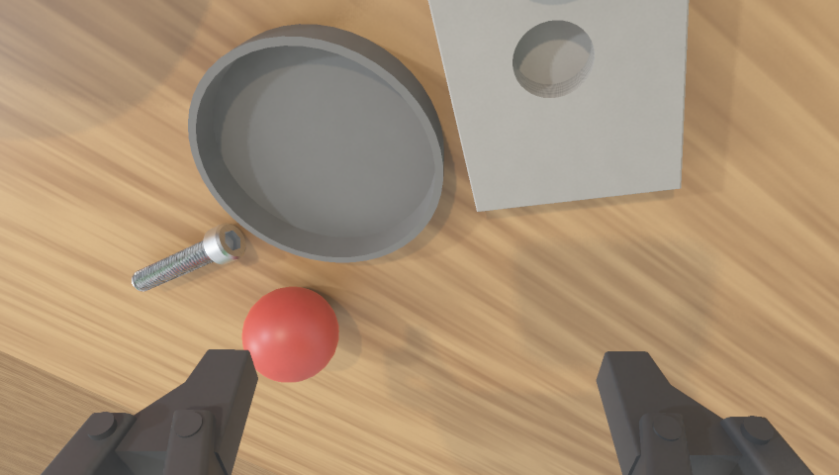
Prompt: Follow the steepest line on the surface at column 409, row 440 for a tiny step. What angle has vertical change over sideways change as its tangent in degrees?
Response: 0

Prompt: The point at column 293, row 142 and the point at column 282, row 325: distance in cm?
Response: 7.2

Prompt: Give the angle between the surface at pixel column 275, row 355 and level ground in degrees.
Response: 24

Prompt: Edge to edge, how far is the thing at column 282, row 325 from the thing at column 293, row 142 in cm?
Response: 2.1

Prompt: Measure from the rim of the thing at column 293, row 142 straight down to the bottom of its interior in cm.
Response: 1.1

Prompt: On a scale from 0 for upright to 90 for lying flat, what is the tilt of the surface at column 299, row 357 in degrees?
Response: 54

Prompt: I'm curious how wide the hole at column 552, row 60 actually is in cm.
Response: 2.2

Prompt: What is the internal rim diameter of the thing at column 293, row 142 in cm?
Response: 8.1

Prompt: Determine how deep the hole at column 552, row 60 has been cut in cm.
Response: 0.9

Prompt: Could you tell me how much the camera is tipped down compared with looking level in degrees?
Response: 50

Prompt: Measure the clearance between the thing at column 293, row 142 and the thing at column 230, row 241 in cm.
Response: 1.5

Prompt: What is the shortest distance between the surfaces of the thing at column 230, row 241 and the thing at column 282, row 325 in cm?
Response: 1.9

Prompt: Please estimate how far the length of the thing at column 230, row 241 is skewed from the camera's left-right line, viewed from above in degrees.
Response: 31

